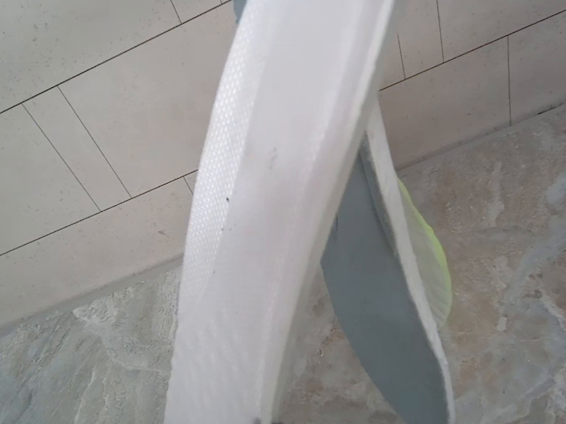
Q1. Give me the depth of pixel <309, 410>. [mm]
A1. 263

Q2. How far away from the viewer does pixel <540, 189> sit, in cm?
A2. 32.2

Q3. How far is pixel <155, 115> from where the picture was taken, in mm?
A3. 367

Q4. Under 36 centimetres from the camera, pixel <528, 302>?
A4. yes

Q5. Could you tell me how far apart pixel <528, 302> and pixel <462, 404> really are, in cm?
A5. 7.7

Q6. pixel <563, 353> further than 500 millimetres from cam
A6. no

